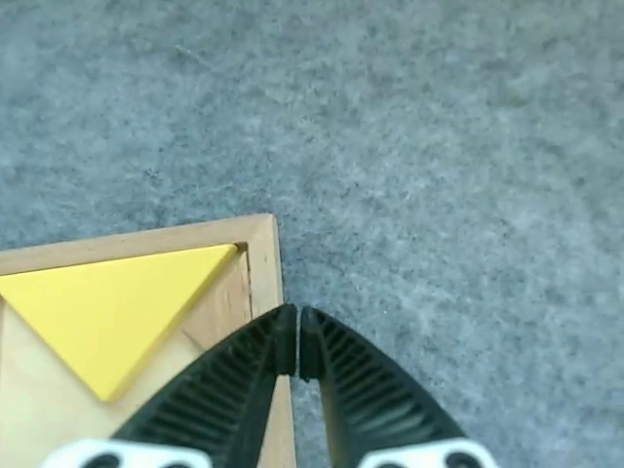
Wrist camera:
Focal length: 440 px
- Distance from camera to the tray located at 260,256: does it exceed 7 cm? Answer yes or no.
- yes
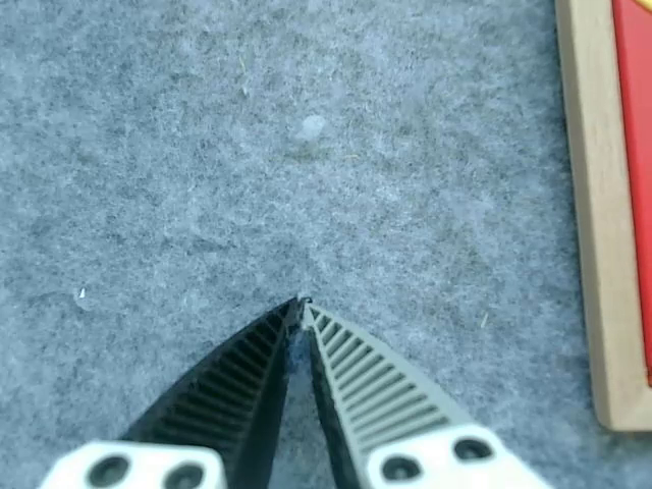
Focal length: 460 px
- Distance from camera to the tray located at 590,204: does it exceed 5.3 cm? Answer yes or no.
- yes
